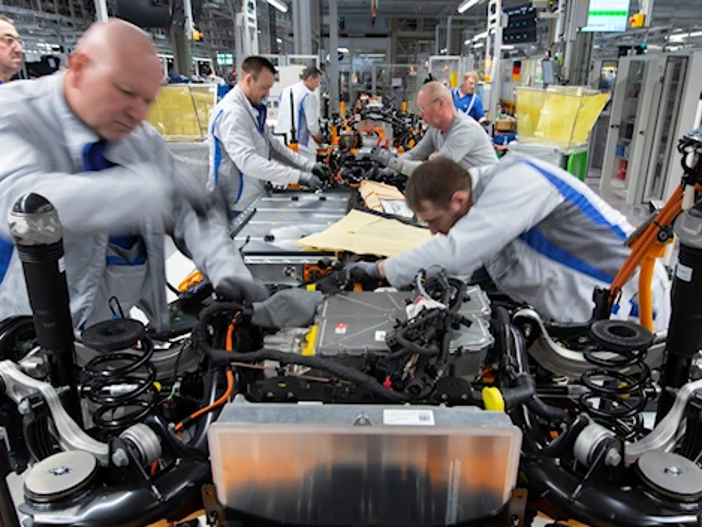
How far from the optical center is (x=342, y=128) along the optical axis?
25.3ft

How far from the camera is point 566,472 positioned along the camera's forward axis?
122 centimetres

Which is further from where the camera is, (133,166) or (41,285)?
(133,166)

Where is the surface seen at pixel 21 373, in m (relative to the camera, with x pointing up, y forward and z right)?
(-0.27, 1.32, -0.80)

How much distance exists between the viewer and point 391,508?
3.62 feet

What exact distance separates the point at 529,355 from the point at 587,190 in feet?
2.66

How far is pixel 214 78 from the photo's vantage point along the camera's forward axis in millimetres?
11998

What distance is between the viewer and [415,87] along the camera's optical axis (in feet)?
57.9

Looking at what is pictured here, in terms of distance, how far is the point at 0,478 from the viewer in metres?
1.12

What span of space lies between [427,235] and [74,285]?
64.8 inches

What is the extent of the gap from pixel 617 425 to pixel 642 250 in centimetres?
57

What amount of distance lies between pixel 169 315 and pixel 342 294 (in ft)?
2.29

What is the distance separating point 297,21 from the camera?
1208cm

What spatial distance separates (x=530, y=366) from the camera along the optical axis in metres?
1.83

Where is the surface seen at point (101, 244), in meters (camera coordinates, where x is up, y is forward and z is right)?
(0.06, 1.60, -0.74)

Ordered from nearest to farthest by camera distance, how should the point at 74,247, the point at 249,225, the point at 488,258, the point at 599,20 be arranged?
the point at 74,247
the point at 488,258
the point at 249,225
the point at 599,20

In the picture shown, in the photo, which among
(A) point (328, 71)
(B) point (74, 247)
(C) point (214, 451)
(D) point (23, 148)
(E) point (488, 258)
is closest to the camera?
(C) point (214, 451)

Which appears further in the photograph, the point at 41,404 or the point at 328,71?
the point at 328,71

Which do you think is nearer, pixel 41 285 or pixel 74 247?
pixel 41 285

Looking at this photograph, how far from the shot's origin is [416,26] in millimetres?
25358

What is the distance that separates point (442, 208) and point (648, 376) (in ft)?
3.31

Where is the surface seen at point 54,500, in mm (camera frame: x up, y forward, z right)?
(-473, 1087, -590)

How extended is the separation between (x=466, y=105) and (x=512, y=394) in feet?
26.8
